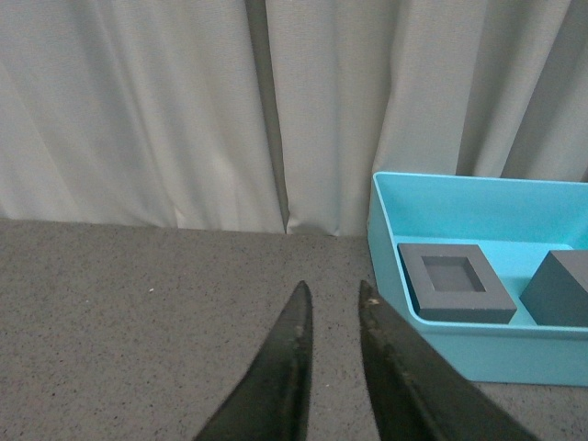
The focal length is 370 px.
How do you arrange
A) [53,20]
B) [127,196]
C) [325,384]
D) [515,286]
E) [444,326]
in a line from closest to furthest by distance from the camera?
[444,326]
[325,384]
[53,20]
[515,286]
[127,196]

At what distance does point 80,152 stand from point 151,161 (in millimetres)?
86

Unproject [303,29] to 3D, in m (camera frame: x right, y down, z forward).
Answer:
(0.010, -0.196, 0.364)

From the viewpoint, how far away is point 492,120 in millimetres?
442

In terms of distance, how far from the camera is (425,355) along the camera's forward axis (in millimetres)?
70

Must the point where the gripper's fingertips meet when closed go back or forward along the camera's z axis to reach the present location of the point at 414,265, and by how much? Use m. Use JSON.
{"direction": "forward", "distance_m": 0.272}

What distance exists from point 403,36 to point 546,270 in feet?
0.972

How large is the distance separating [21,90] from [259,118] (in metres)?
0.278

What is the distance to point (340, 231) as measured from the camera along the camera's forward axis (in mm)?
541

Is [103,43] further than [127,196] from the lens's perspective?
No

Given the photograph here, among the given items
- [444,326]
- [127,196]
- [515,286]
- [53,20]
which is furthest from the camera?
[127,196]

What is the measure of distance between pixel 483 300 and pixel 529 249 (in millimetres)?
258

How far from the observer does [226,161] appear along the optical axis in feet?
1.590

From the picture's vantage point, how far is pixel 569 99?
43.1cm

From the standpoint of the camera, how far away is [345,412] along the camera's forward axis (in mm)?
330

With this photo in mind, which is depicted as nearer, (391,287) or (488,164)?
(391,287)

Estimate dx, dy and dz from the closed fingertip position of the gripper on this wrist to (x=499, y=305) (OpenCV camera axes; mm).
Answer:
(176, 53, 227)

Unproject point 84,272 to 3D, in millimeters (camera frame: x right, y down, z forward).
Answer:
(-266, 59, 465)

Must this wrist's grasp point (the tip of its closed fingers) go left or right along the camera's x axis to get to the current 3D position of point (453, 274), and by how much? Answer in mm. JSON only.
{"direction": "right", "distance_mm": 154}

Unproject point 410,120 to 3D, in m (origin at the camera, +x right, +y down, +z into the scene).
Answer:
(0.137, -0.123, 0.427)

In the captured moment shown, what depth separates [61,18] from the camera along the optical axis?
38.1 cm

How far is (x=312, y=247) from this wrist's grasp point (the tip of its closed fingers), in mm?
419

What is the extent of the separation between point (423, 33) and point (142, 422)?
17.78 inches

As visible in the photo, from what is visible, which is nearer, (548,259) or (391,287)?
(391,287)

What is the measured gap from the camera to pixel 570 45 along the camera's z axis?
1.332 ft

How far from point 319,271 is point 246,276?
9.4cm

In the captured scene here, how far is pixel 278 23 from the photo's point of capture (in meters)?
0.359
